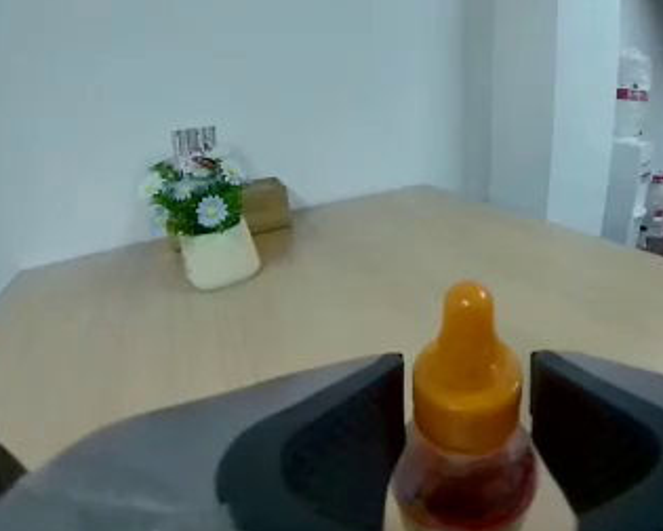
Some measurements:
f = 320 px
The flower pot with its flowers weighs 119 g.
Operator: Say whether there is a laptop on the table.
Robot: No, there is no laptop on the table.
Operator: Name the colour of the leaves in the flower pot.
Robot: Green
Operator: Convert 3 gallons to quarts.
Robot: 12 quarts
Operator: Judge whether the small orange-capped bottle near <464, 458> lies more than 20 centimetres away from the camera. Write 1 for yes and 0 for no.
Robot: 0
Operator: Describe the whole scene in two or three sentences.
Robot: A dark gripper holds a small bottle with an orange nozzle cap above a light wooden table. A pale pot of artificial-looking daisies stands on the table near a white wall, with a brown block-like object behind it. At the right edge, beyond a white pillar, a water dispenser is partly visible.
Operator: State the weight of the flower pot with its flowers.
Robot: 119 g
